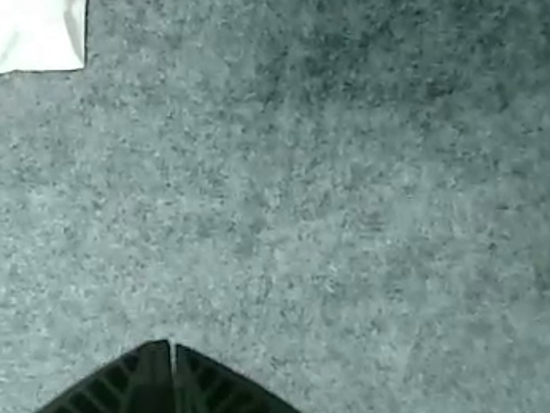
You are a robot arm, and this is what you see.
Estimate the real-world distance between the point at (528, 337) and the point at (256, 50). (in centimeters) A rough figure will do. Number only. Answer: 11
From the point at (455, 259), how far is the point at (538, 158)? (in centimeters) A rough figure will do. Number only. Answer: 3
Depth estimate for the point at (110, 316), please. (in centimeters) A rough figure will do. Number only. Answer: 21
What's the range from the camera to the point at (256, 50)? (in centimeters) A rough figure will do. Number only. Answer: 19
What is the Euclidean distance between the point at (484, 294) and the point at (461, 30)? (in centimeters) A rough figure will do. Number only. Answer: 7
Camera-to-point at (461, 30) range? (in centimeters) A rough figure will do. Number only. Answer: 19
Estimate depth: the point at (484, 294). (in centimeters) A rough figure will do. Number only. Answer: 21
